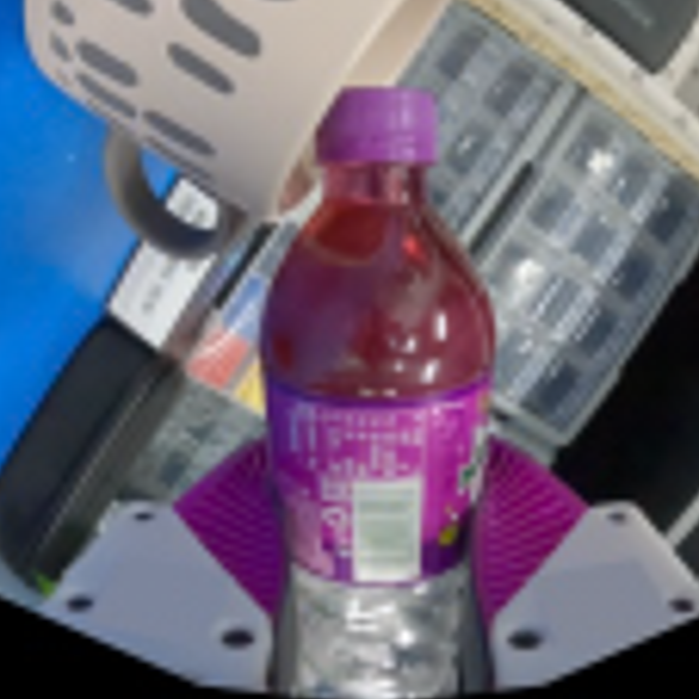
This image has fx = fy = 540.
Question: In three-dimensional space, how far apart are the point at x=170, y=281 and the point at x=454, y=207 in inches?
Answer: 9 inches

Question: Give me the range from the camera to the point at x=454, y=207. [inches]
Answer: 17 inches

Question: Depth-wise, which is further back, the point at x=64, y=553 or the point at x=9, y=120?
Answer: the point at x=64, y=553

Question: How far from the camera would you say the point at x=250, y=337 is in inches?
Answer: 15 inches

Question: distance from camera to the point at x=417, y=411 in inches?
Answer: 4 inches

